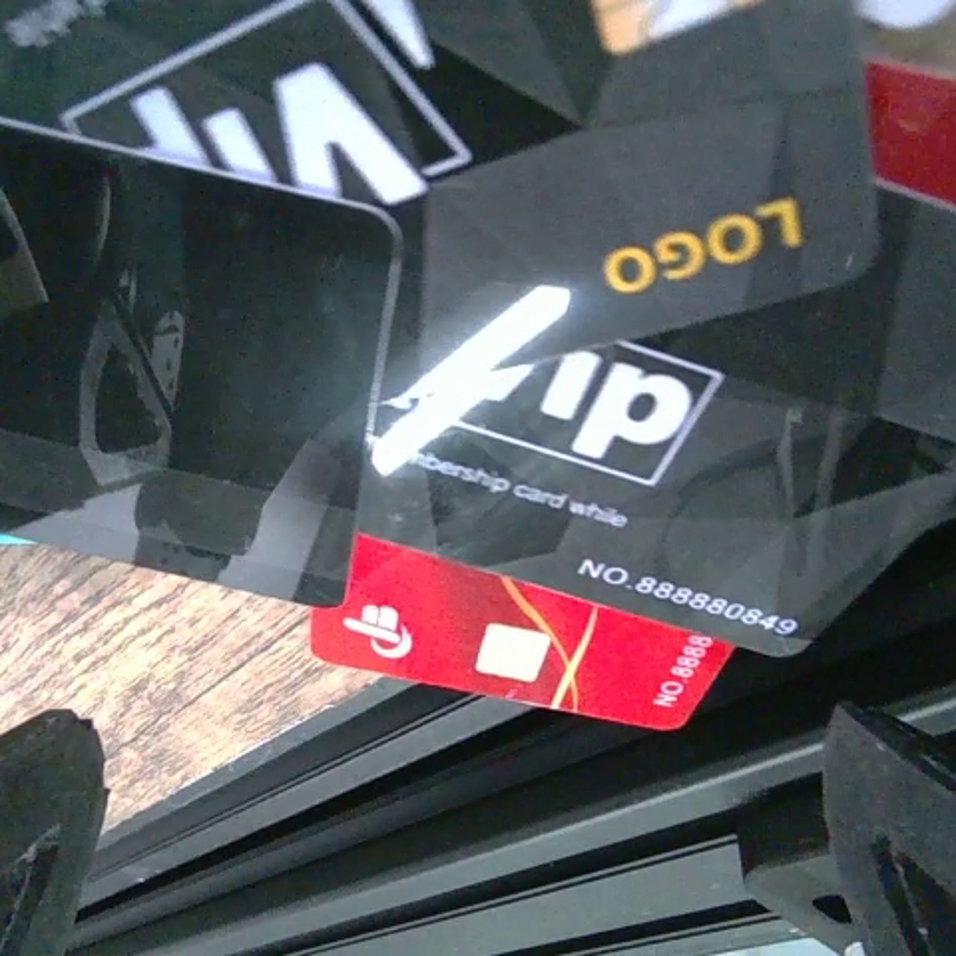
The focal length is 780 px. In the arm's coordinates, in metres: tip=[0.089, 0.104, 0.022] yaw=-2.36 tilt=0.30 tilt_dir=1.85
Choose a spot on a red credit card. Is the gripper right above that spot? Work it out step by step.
Red credit card: pixel (425, 618)
Going straight down, the gripper lands at: (478, 664)
Offset right in the picture ~ -0.007 m
Offset up in the picture ~ 0.008 m
Picture right, in the arm's axes = (cos(yaw), sin(yaw)) = (cos(-2.36), sin(-2.36)) = (-0.710, -0.704)
Picture up, in the arm's axes = (-sin(yaw), cos(yaw)) = (0.704, -0.710)
Move = offset right * picture right + offset up * picture up = -0.007 * (-0.710, -0.704) + 0.008 * (0.704, -0.710) = (0.011, -0.001) m
New position = tip + move = (0.089, 0.104) + (0.011, -0.001) = (0.100, 0.103) m
Length of the move = sqrt(0.011**2 + (-0.001)**2) = 0.011 m
Lined up (within 0.02 m)? 0.011 < 0.02, so yes
